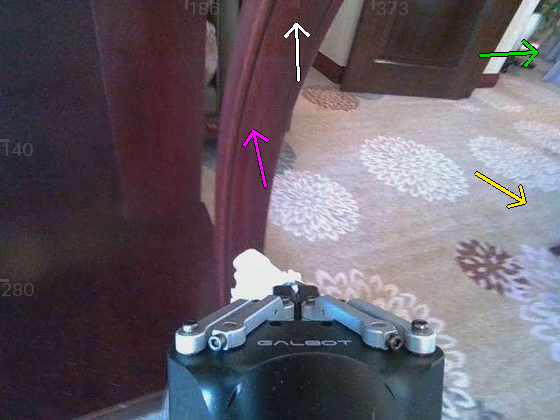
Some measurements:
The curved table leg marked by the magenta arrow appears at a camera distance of 36.3 centimetres.
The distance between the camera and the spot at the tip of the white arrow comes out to 28.1 centimetres.
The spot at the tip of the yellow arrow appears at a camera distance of 128.2 centimetres.
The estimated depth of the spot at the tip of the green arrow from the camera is 329.1 centimetres.
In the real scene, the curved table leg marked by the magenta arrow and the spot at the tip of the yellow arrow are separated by 132.9 centimetres, point to point.
